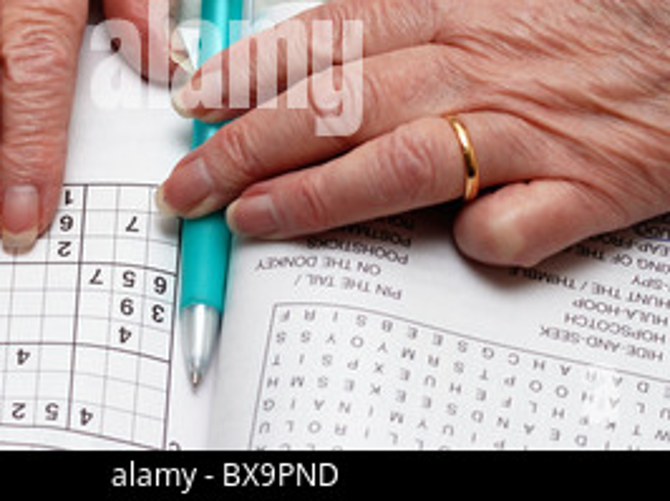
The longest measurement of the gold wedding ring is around 2 centimeters.
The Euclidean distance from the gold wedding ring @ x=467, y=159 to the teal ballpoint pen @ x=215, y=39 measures 8 centimeters.
